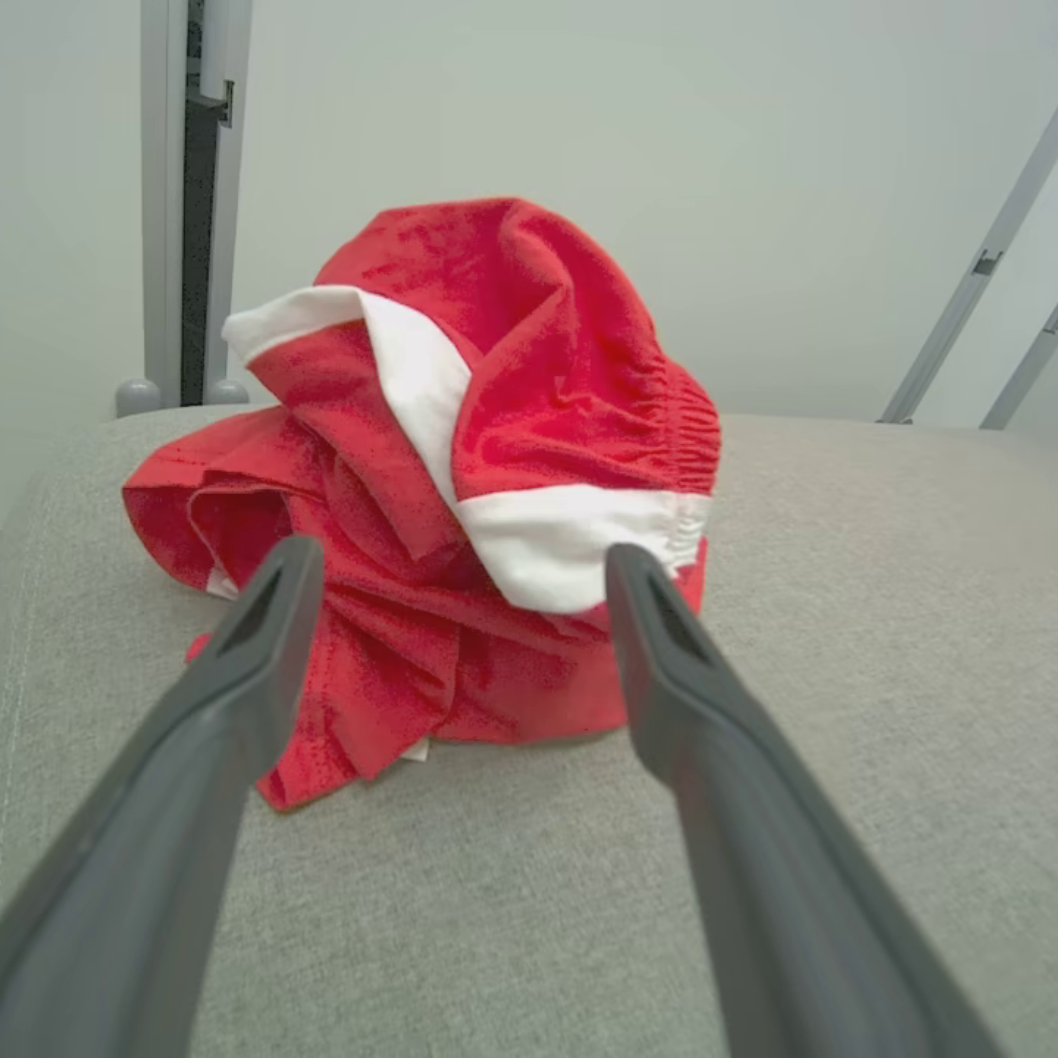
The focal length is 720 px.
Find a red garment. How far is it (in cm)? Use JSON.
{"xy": [490, 438], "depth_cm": 18.4}
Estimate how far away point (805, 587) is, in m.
0.363
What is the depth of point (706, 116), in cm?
73.7
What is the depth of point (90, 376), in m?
0.651
